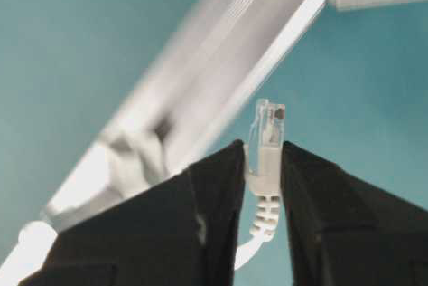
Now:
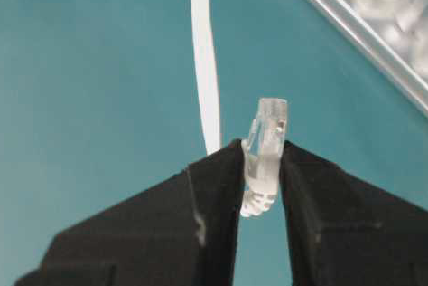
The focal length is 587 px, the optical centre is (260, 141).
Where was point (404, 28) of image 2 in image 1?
out of view
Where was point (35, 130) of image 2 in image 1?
[277, 283]
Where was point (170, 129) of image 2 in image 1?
hidden
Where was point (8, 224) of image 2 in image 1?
out of view
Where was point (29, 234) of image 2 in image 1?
out of view
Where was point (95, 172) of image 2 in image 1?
out of view
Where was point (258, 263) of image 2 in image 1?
out of view
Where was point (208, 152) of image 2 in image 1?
out of view
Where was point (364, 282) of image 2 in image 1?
on the gripper
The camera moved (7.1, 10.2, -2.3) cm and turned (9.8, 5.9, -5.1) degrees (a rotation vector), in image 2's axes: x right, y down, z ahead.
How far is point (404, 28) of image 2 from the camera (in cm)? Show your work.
In image 1: out of view, so can't triangulate
Depth by eye ≈ 22.6 cm
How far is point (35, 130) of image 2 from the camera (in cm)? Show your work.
In image 1: (277, 283)
Lens distortion: small
With the camera's turn undone = (277, 283) rotated by (-9.8, -5.9, 5.1) degrees = (197, 394)
Parallax in y = 394 − 130 = 264 px
Pixels from centre = 394 − 141 = 253 px
Depth = (focal length × move down − pixels from centre × move ahead) / parallax = (587 × 10.2 − 253 × (-2.3)) / 264 = (5987.4 − (-581.9)) / 264 = 6569.3 / 264 = 24.9 cm
